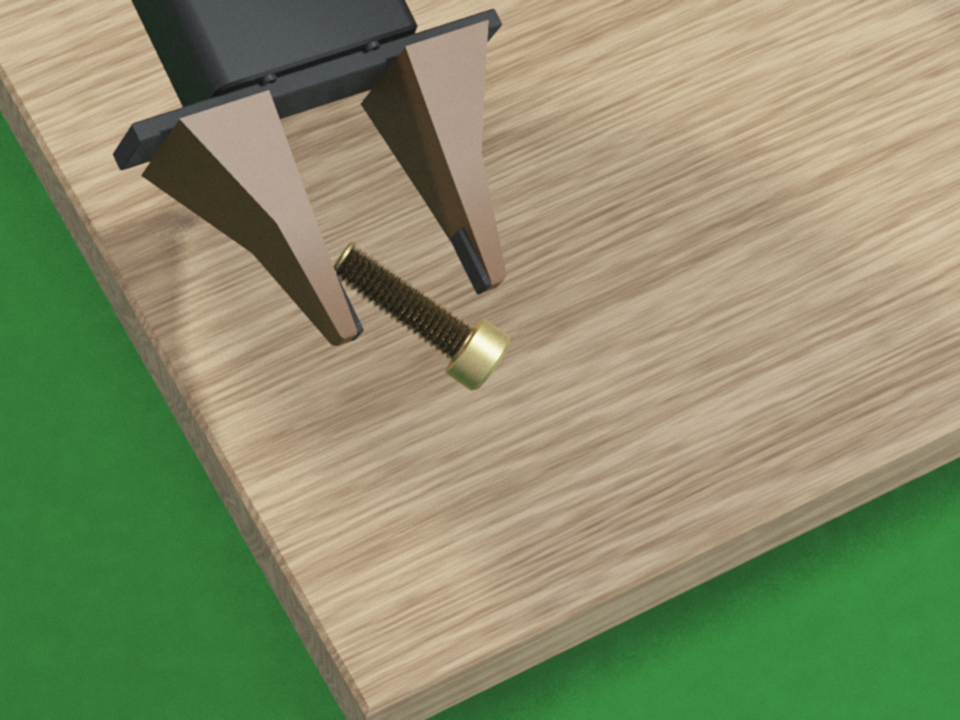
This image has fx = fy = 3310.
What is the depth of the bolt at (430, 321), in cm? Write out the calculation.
Physical span ≈ 5.3 cm
Edges: (339, 257), (495, 367)
Apparent span = √((495 − 339)² + (367 − 257)²) = 191 px
Depth = focal length × physical span ÷ apparent span = 3310 × 5.3 ÷ 191 = 91.8 cm
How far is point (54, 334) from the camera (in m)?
1.99
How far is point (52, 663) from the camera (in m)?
1.89
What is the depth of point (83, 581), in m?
1.91
